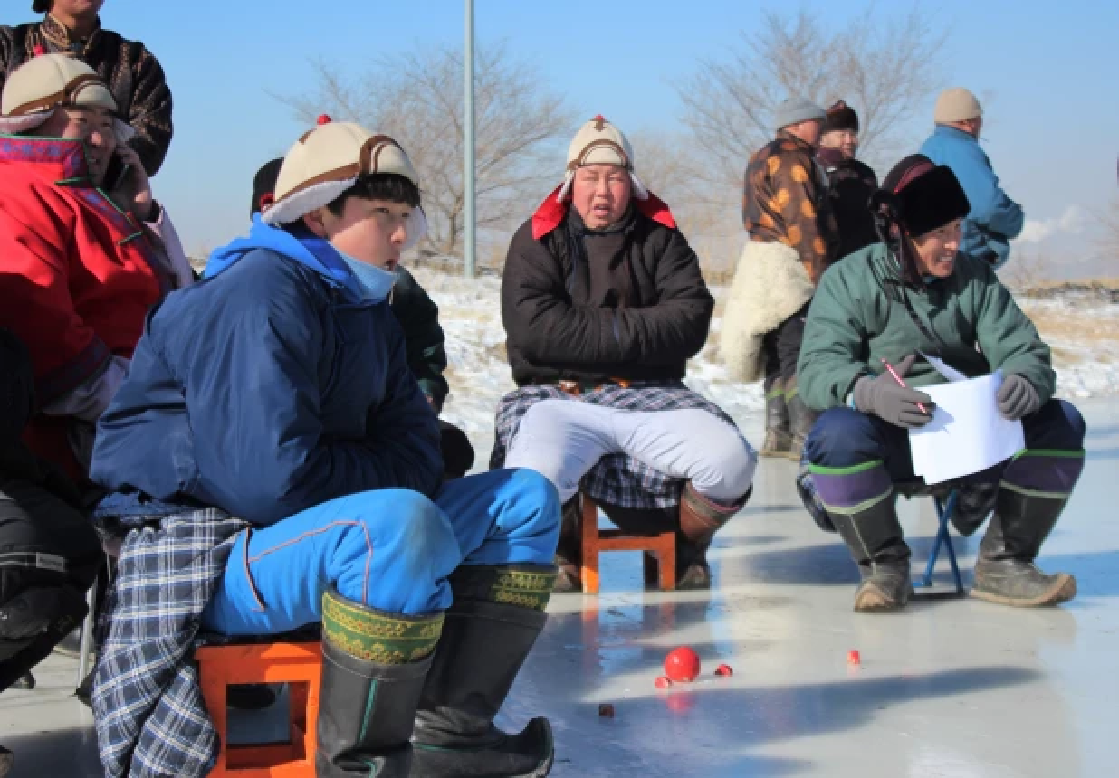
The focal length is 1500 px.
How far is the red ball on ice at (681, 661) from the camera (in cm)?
344.5
